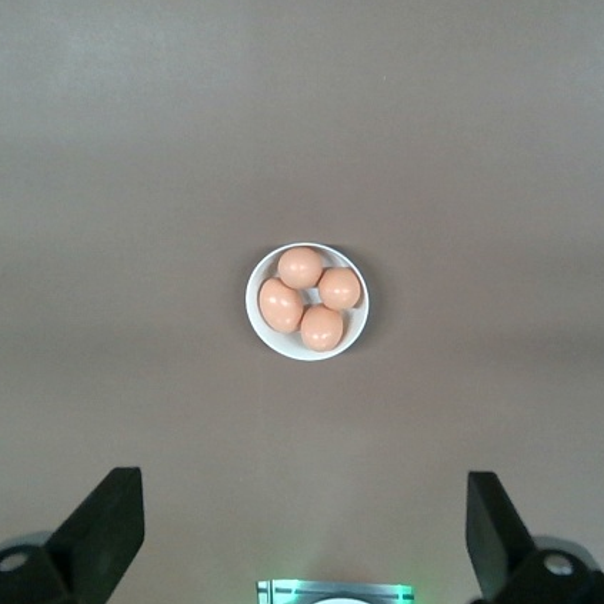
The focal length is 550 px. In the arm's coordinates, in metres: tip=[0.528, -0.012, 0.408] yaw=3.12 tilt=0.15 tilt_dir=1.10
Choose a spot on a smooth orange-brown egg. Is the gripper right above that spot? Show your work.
Smooth orange-brown egg: pixel (300, 264)
Spot straight below the gripper: (357, 239)
Offset right in the picture: about -0.052 m
Offset up in the picture: about -0.015 m
Picture right, in the arm's axes = (cos(yaw), sin(yaw)) = (cos(3.12), sin(3.12)) = (-1.000, 0.022)
Picture up, in the arm's axes = (-sin(yaw), cos(yaw)) = (-0.022, -1.000)
Move = offset right * picture right + offset up * picture up = -0.052 * (-1.000, 0.022) + (-0.015) * (-0.022, -1.000) = (0.052, 0.014) m
Goal = tip + move = (0.528, -0.012) + (0.052, 0.014) = (0.580, 0.002) m
Length of the move = sqrt(0.052^2 + 0.014^2) = 0.054 m
Lined up (within 0.02 m)? 0.054 >= 0.02, so no
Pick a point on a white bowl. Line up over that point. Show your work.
White bowl: pixel (290, 344)
Spot straight below the gripper: (357, 239)
Offset right in the picture: about -0.067 m
Offset up in the picture: about -0.101 m
Picture right, in the arm's axes = (cos(yaw), sin(yaw)) = (cos(3.12), sin(3.12)) = (-1.000, 0.022)
Picture up, in the arm's axes = (-sin(yaw), cos(yaw)) = (-0.022, -1.000)
Move = offset right * picture right + offset up * picture up = -0.067 * (-1.000, 0.022) + (-0.101) * (-0.022, -1.000) = (0.069, 0.100) m
Goal = tip + move = (0.528, -0.012) + (0.069, 0.100) = (0.597, 0.088) m
Length of the move = sqrt(0.069^2 + 0.100^2) = 0.121 m
Lined up to begin with (within 0.02 m)? 0.121 >= 0.02, so no
